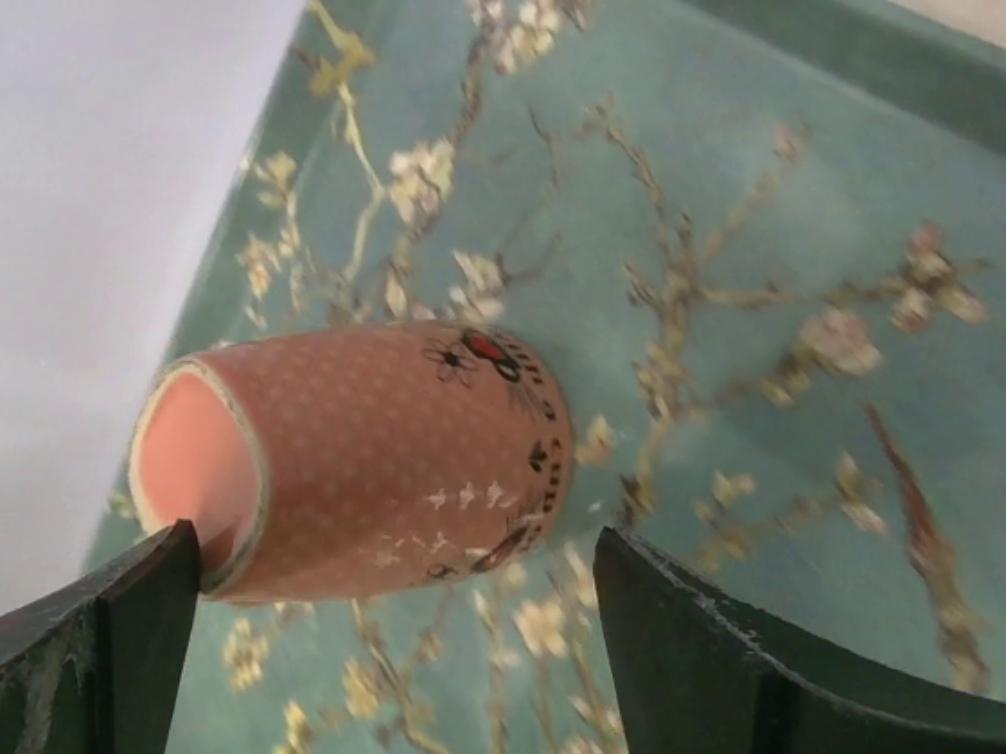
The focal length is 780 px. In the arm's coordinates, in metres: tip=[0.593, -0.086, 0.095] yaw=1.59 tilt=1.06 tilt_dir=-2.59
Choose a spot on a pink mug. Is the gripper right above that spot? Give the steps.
Pink mug: pixel (378, 458)
Going straight down, the gripper lands at: (504, 525)
Error right in the picture ≈ -0.006 m
Error up in the picture ≈ 0.016 m
Picture right, in the arm's axes = (cos(yaw), sin(yaw)) = (cos(1.59), sin(1.59)) = (-0.019, 1.000)
Picture up, in the arm's axes = (-sin(yaw), cos(yaw)) = (-1.000, -0.019)
Move = error right × picture right + error up × picture up = -0.006 × (-0.019, 1.000) + 0.016 × (-1.000, -0.019) = (-0.016, -0.006) m
Target = tip + move = (0.593, -0.086) + (-0.016, -0.006) = (0.577, -0.092) m
Length of the move = √((-0.016)² + (-0.006)²) = 0.017 m
Lined up (within 0.02 m)? 0.017 < 0.02, so yes
